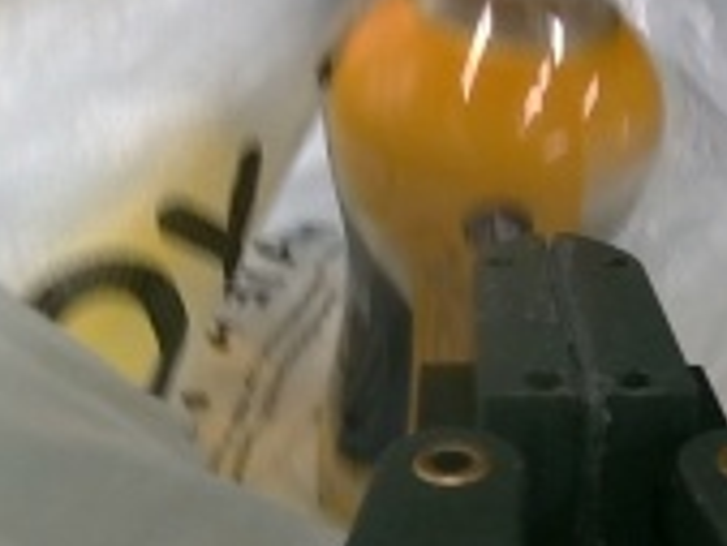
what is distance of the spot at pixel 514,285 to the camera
10.0 centimetres
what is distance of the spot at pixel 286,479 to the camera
24.4 centimetres
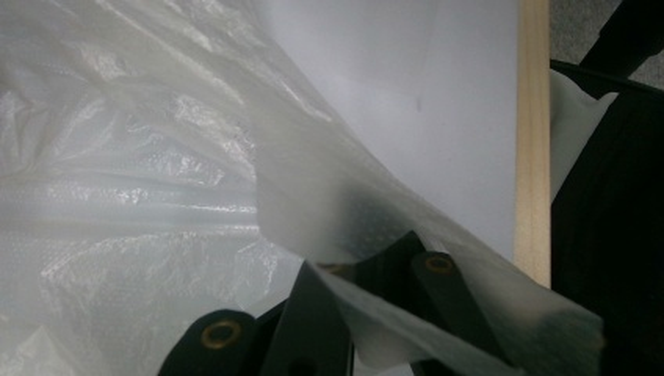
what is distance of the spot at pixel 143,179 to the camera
11.8 centimetres
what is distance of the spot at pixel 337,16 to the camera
13.5 centimetres
